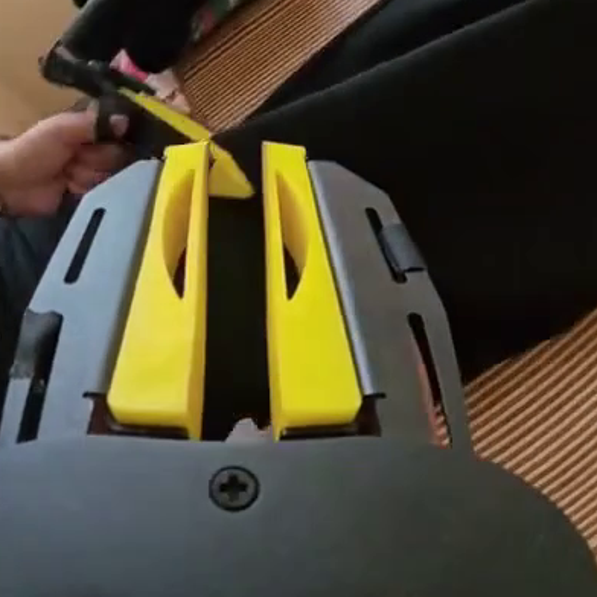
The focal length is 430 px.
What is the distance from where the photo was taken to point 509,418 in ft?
1.255

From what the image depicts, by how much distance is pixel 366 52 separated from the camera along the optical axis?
498 mm

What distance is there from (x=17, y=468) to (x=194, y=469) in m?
0.024

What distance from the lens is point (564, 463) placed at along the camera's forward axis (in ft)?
1.143

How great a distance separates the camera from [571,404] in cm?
36.0

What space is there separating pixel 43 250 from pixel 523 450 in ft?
2.471

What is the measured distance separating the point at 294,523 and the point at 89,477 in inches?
1.05

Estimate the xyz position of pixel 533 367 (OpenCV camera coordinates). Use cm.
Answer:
(21.9, 7.6, 38.2)

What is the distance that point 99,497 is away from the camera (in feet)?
0.166

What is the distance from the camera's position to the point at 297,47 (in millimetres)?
580

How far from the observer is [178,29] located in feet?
2.014

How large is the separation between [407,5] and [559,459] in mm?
574

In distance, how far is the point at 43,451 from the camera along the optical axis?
5.2 cm

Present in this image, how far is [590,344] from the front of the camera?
14.31 inches

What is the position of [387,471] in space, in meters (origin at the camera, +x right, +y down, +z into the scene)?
(0.012, 0.024, 0.058)

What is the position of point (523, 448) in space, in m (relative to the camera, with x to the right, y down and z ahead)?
(0.205, 0.148, 0.371)
